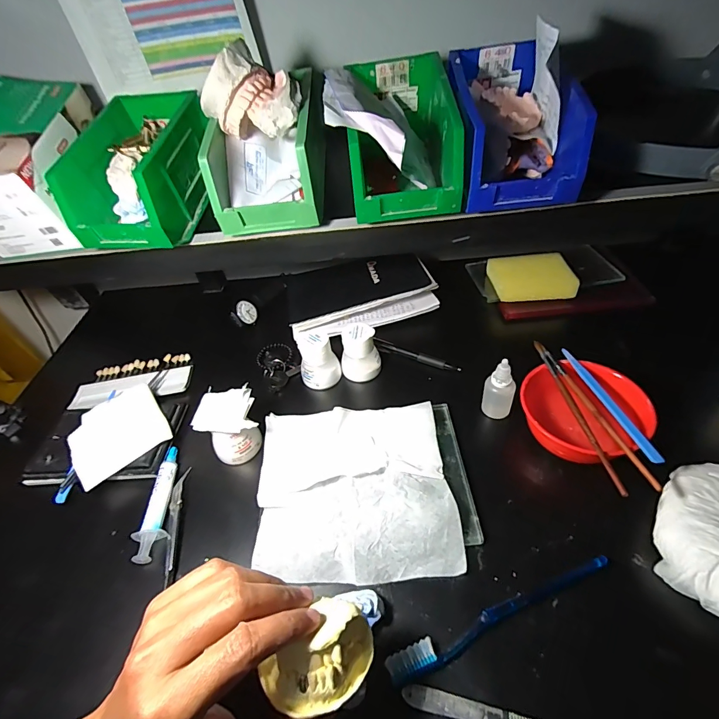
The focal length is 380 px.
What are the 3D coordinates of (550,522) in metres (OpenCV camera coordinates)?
(0.170, 0.145, 0.341)

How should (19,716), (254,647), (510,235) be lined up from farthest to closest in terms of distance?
(510,235), (19,716), (254,647)

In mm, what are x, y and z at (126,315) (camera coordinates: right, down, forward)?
(-382, -73, 630)

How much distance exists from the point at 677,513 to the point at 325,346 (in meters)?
0.35

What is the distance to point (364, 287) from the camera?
568 millimetres

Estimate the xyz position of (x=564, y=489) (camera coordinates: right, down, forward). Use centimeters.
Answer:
(19.2, 12.1, 35.8)

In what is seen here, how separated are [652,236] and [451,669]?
647 millimetres

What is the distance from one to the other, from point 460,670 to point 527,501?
0.15 m

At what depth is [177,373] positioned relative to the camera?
526 millimetres

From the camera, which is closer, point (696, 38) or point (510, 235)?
point (696, 38)

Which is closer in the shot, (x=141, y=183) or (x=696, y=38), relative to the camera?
(x=141, y=183)

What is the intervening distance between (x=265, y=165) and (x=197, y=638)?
41.5 centimetres

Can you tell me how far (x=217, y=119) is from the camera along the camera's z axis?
0.36 meters

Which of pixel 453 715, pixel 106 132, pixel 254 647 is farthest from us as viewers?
pixel 106 132

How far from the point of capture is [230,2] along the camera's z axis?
0.42 meters

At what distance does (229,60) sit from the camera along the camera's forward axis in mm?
328

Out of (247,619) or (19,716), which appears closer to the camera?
(247,619)

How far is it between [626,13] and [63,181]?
2.160ft

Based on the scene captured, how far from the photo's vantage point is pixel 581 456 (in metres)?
0.35

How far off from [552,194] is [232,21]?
0.40m

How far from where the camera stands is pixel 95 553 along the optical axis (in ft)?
1.21

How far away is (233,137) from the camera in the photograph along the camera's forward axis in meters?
0.39

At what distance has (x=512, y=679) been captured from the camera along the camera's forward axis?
0.27m
